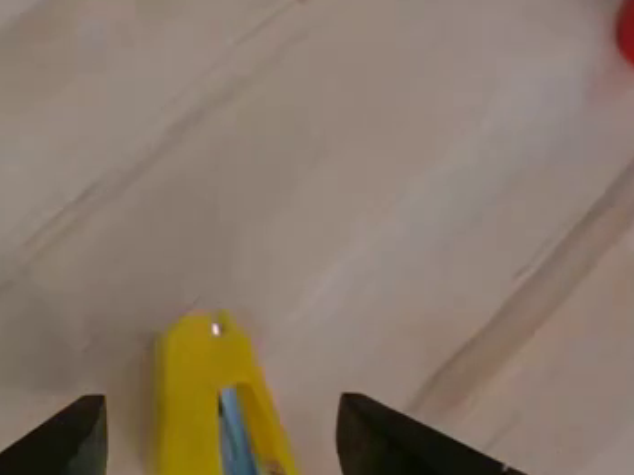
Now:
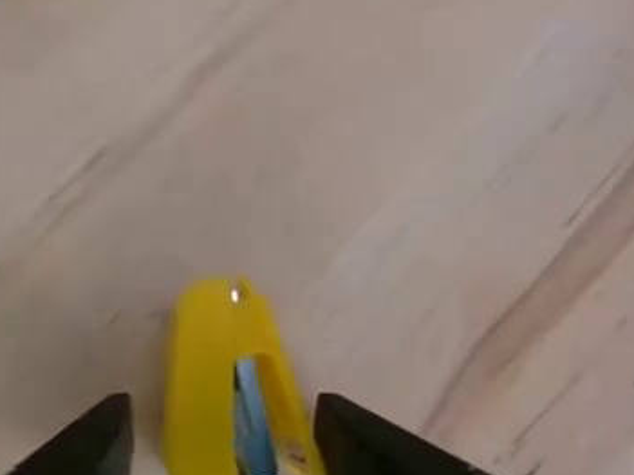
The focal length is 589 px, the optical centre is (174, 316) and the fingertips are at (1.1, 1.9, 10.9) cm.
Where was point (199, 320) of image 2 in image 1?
[184, 351]
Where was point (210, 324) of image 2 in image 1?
[194, 355]
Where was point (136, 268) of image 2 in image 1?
[124, 292]
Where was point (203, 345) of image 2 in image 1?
[188, 375]
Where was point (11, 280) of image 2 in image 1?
[7, 296]
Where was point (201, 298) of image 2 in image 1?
[185, 332]
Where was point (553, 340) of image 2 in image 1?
[498, 382]
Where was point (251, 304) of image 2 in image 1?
[232, 338]
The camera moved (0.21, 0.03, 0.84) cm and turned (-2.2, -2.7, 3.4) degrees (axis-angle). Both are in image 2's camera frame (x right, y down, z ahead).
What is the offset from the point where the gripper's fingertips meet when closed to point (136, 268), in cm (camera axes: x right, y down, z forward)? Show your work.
In image 1: (124, 292)
Lens distortion: small
Without the rotation = (124, 292) rotated by (2.2, 2.7, -3.4) degrees = (150, 272)
Parallax in x = 150 - 136 = 14 px
Pixels from centre = 150 - 174 = -24 px
Depth = (focal length * move right - pixels from centre * move ahead) / parallax = (589 * 0.21 - (-24) * 0.84) / 14 = (123.69 - (-20.16)) / 14 = 143.85 / 14 = 10.3 cm
Right of the camera = (x - centre x) * depth / focal length = (136 - 174) * 10.3 / 589 = -0.7 cm
Down from the camera = (y - centre y) * depth / focal length = (268 - 316) * 10.3 / 589 = -0.8 cm
From the fingertips = (right, down, depth) - fingertips = (-0.7, -0.8, 10.3) - (1.1, 1.9, 10.9) = (-1.8, -2.7, -0.6) cm
Would closing now pinch that exact spot? no
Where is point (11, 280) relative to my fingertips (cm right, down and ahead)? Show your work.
In image 1: (7, 296)
Lens distortion: small
Without the rotation = (7, 296) rotated by (2.2, 2.7, -3.4) degrees = (35, 283)
Parallax in x = 35 - 11 = 24 px
Pixels from centre = 35 - 174 = -139 px
Depth = (focal length * move right - pixels from centre * move ahead) / parallax = (589 * 0.21 - (-139) * 0.84) / 24 = (123.69 - (-116.76)) / 24 = 240.45 / 24 = 10.0 cm
Right of the camera = (x - centre x) * depth / focal length = (11 - 174) * 10.0 / 589 = -2.8 cm
Down from the camera = (y - centre y) * depth / focal length = (280 - 316) * 10.0 / 589 = -0.6 cm
From the fingertips = (right, down, depth) - fingertips = (-2.8, -0.6, 10.0) - (1.1, 1.9, 10.9) = (-3.9, -2.5, -0.9) cm
Would closing now pinch that exact spot? no
